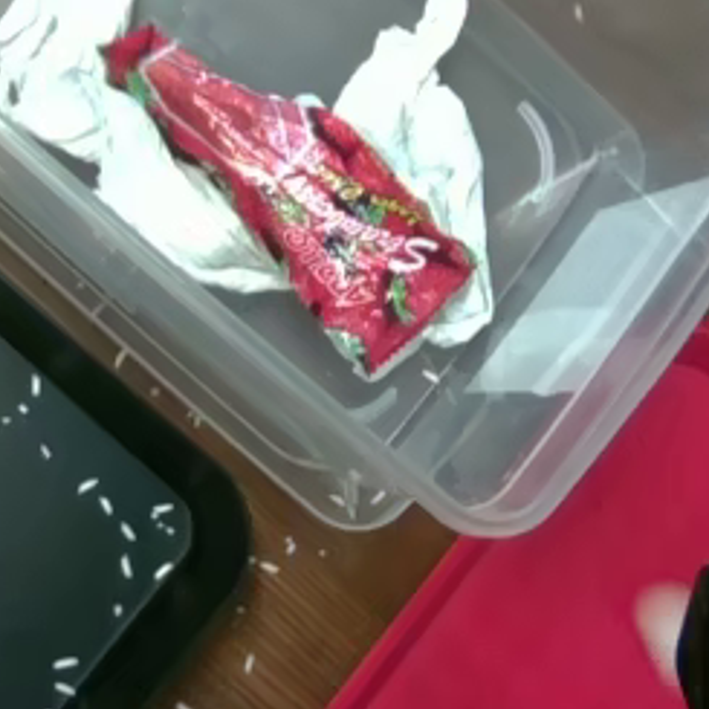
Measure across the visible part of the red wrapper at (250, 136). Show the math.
True span ≈ 13.8 cm
Edge pixels: (147, 26), (426, 324)
Apparent span = sqrt((426 - 147)^2 + (324 - 26)^2) = 408 px
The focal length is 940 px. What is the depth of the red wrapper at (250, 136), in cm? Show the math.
Distance from the camera = focal length * true span / apparent span = 940 * 13.8 / 408 = 31.8 cm
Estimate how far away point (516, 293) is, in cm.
32.4
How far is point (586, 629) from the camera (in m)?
0.317
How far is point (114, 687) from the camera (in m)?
0.283
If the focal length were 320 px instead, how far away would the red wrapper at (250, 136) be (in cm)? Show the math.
Distance from the camera = focal length * true span / apparent span = 320 * 13.8 / 408 = 10.8 cm
